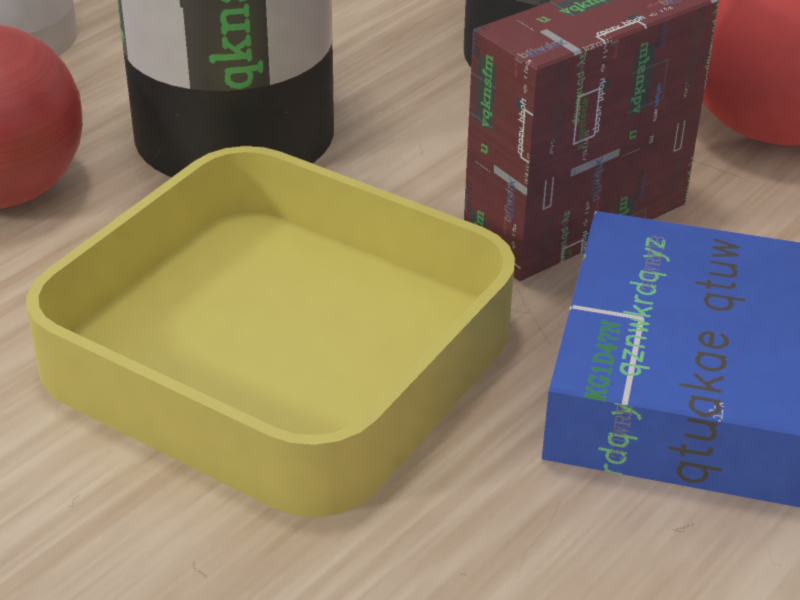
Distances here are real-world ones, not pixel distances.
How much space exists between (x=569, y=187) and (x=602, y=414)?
0.10 m

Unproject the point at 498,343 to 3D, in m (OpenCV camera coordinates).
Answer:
(0.031, 0.013, 0.451)

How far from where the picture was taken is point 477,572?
38.7cm

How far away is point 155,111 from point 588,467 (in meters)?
0.21

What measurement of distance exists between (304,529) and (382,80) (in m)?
0.24

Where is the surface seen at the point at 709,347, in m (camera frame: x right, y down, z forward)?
(0.088, 0.014, 0.416)

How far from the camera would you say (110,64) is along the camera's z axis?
23.35 inches

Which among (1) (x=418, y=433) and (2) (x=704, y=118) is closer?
(1) (x=418, y=433)

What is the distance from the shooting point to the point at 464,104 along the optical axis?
1.877ft

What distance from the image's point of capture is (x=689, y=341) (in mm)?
418

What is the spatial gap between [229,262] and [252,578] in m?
0.13

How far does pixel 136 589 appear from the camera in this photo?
38.1cm

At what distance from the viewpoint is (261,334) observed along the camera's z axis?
45.7cm

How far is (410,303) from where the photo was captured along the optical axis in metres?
0.47

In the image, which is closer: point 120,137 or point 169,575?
point 169,575

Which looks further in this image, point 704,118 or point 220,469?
point 704,118

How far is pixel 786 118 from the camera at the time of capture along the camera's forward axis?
51.8cm

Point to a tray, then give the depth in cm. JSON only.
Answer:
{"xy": [274, 326], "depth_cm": 46.0}
